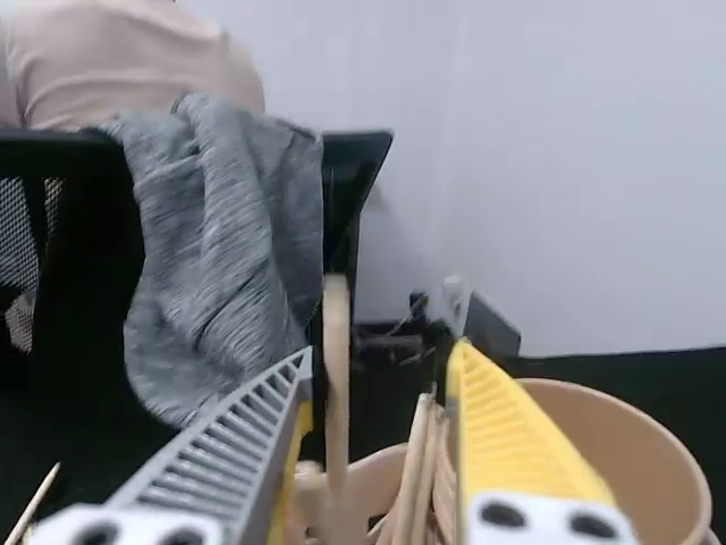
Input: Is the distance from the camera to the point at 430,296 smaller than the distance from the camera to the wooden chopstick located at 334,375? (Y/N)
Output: N
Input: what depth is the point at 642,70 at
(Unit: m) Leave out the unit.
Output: 0.93
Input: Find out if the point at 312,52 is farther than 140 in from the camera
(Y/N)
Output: N
